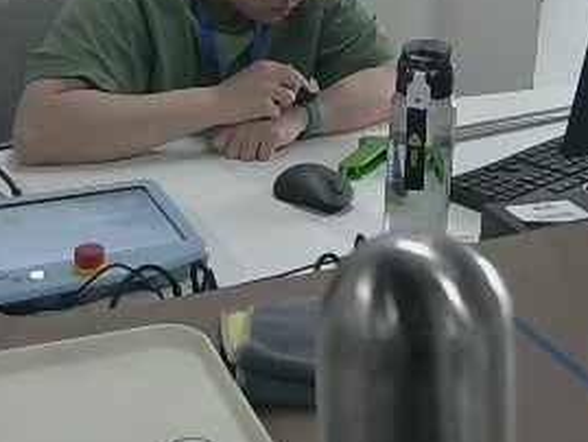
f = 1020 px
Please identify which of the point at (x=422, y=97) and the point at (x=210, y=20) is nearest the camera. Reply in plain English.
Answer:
The point at (x=422, y=97), I think.
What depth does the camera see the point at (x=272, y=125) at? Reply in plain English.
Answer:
The camera is 1409 millimeters from the point at (x=272, y=125).
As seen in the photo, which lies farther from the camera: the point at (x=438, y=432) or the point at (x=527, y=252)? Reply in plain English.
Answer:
I think the point at (x=527, y=252).
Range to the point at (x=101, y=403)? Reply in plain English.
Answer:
Roughly 663 millimeters.
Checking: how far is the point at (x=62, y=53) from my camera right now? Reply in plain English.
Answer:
It's roughly 1409 millimeters from the lens.
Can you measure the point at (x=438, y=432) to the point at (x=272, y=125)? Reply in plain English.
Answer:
Straight line: 1314 millimeters.
